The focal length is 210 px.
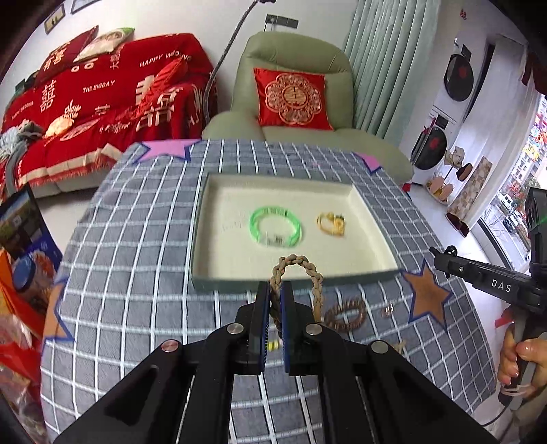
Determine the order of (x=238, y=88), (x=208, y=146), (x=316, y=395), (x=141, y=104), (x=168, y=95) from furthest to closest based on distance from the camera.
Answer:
(x=238, y=88) > (x=141, y=104) > (x=168, y=95) > (x=208, y=146) > (x=316, y=395)

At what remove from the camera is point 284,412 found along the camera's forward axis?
160 mm

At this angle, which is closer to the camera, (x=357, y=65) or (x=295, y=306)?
(x=295, y=306)

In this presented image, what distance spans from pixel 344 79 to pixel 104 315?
1.575 m

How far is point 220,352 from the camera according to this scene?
2.58 inches

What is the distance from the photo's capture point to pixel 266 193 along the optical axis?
1.266ft

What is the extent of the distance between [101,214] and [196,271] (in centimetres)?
23.3

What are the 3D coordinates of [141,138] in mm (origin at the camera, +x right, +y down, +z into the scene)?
(-600, -424, 730)

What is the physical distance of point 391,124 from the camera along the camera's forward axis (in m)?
0.990

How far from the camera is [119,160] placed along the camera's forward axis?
1.299 feet

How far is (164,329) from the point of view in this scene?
0.197m

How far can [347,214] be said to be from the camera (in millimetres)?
387

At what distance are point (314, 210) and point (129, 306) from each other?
331 mm

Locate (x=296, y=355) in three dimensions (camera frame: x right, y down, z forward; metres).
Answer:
(0.008, 0.046, 0.070)

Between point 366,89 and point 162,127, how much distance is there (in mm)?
1266

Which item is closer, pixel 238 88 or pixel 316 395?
pixel 316 395

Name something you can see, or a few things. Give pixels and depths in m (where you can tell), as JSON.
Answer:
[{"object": "braided tan bracelet", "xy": [298, 274]}, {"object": "shallow tray", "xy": [212, 218], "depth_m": 0.320}, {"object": "green armchair", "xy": [293, 69], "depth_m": 0.989}]

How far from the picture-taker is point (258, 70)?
2.983 ft
